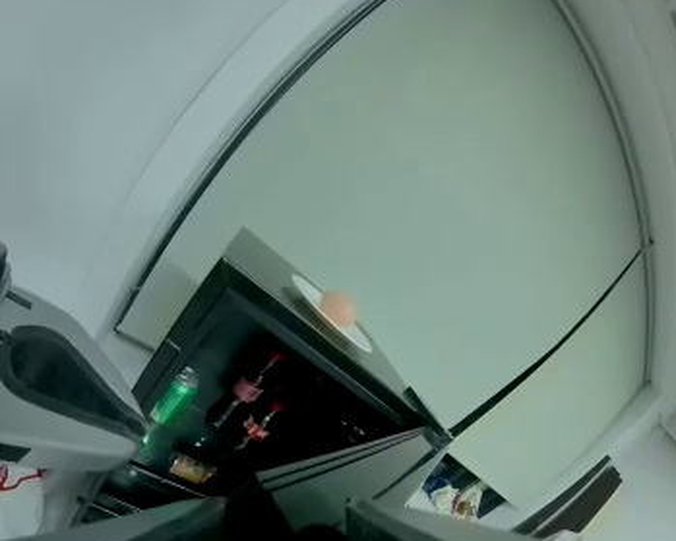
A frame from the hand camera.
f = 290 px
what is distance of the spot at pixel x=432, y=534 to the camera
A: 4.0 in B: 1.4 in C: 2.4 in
C
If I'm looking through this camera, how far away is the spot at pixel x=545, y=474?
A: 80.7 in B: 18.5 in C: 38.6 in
A
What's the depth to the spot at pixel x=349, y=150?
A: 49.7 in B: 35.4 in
B
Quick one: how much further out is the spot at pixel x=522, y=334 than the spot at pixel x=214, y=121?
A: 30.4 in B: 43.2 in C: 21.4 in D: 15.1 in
A
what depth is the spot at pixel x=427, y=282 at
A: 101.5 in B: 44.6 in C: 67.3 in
B
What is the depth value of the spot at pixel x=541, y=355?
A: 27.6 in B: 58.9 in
B
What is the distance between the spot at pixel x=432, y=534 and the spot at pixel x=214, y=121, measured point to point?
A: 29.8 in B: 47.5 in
A
